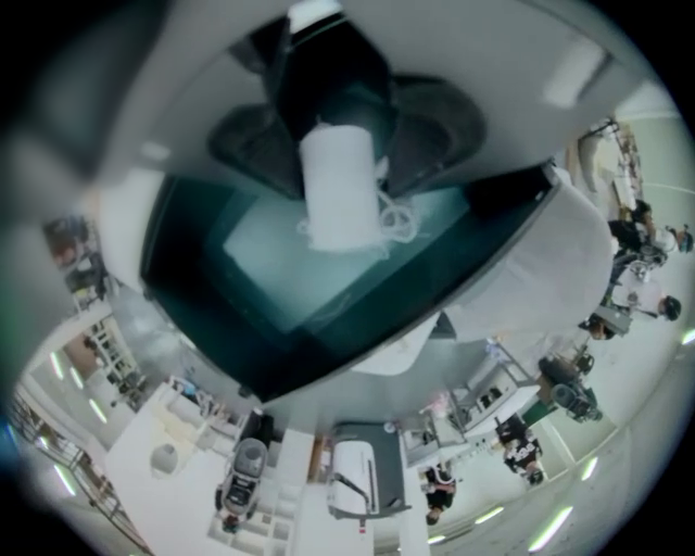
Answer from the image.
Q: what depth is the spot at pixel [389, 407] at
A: 1.42 m.
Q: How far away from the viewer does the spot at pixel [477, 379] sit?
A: 1.36 m.
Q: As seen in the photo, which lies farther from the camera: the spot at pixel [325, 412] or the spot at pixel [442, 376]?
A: The spot at pixel [325, 412].
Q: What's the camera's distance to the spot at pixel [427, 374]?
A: 1.25 m.
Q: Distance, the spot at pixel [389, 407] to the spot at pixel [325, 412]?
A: 0.69 m.
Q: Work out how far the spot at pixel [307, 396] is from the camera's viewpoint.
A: 1.40 m.
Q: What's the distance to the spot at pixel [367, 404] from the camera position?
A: 1.40 m.
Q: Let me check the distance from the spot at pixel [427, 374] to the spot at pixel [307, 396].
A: 1.17 m.
